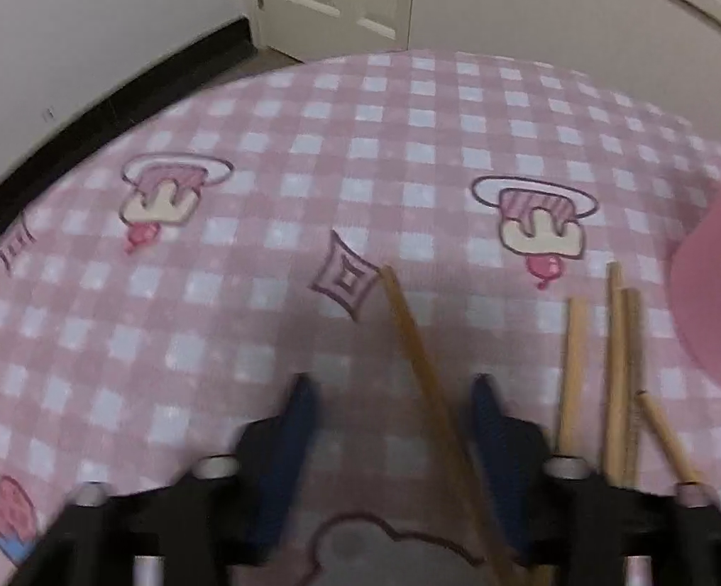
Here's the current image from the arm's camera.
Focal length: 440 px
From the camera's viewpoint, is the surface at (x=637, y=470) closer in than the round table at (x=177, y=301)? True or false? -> True.
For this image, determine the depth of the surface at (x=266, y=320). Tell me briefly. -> Looking through the camera, the surface at (x=266, y=320) is about 14.0 cm away.
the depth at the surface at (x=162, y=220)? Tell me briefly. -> Looking through the camera, the surface at (x=162, y=220) is about 15.9 cm away.
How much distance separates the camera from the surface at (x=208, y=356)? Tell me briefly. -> The z-distance from the camera to the surface at (x=208, y=356) is 13.3 cm.
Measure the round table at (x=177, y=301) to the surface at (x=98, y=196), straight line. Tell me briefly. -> distance from the round table at (x=177, y=301) to the surface at (x=98, y=196) is roughly 7.4 cm
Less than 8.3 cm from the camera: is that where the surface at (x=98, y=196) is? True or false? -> False.
